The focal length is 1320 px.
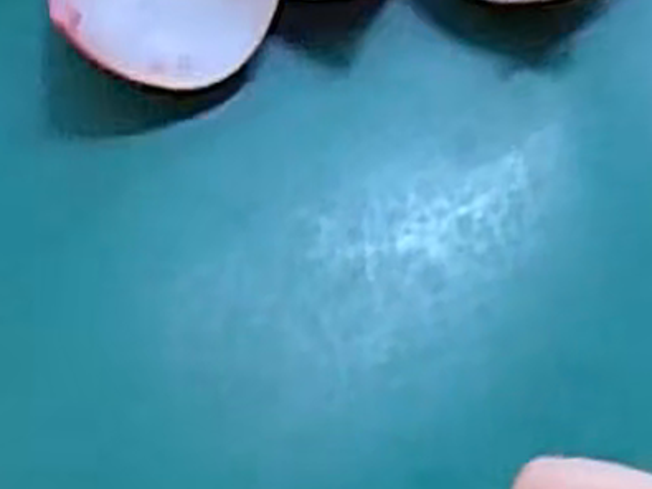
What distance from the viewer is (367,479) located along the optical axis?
37.3cm

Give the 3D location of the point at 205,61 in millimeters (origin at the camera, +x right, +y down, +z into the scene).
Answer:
(-33, -49, 357)

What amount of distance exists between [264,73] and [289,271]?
0.056m

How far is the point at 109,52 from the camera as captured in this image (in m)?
0.349

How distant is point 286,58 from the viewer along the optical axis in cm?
37.6

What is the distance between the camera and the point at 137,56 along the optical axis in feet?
1.157

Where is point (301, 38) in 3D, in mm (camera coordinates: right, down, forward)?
(-7, -57, 376)

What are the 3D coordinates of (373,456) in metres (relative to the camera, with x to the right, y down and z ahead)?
(0.013, 0.060, 0.375)

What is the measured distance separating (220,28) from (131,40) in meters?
0.024

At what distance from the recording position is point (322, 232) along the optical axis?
15.01 inches

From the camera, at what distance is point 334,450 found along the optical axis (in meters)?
0.373

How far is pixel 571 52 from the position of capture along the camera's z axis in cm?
38.8

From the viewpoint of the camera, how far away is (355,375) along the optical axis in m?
0.377

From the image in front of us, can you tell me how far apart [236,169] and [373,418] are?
0.080m

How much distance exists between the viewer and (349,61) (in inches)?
15.00
